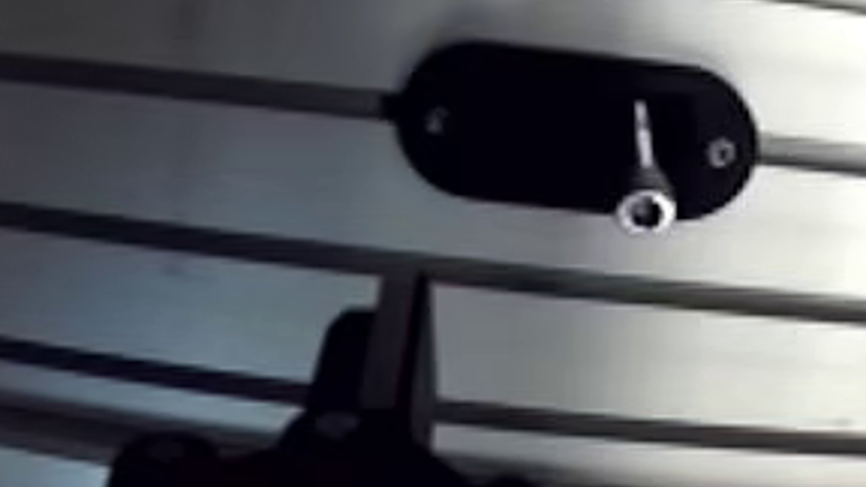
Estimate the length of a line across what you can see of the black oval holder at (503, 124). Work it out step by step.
True size ≈ 4.4 cm
Edge pixels: (561, 207), (581, 52)
Size in the image = √((581 − 561)² + (207 − 52)²) = 156 px
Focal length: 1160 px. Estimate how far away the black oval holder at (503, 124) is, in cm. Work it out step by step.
Distance from the camera = focal length × true size ÷ size in the image = 1160 × 4.4 ÷ 156 = 32.7 cm
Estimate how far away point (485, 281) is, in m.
0.360
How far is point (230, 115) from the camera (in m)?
0.340
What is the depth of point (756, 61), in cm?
33.3
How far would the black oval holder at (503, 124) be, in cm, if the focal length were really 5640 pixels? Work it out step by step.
Distance from the camera = focal length × true size ÷ size in the image = 5640 × 4.4 ÷ 156 = 159.1 cm
